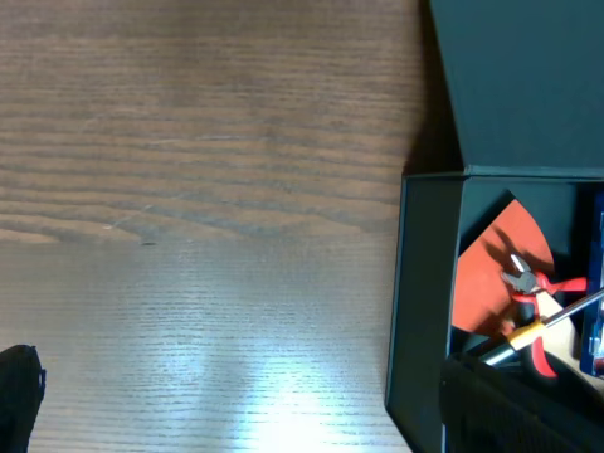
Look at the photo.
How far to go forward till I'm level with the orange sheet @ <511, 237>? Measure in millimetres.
About 184 mm
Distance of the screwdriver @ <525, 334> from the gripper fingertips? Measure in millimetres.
About 260 mm
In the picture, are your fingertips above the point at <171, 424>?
Yes
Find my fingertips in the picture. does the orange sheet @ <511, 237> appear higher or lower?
Higher
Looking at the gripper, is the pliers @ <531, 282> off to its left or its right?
Right
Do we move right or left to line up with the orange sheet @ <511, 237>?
Right
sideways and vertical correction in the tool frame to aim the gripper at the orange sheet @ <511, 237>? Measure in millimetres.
190 mm to the right and 60 mm down
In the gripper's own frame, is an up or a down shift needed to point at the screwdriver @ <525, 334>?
Down
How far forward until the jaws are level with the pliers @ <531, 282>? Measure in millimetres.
About 154 mm
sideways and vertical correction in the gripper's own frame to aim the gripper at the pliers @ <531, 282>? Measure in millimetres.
192 mm to the right and 79 mm down
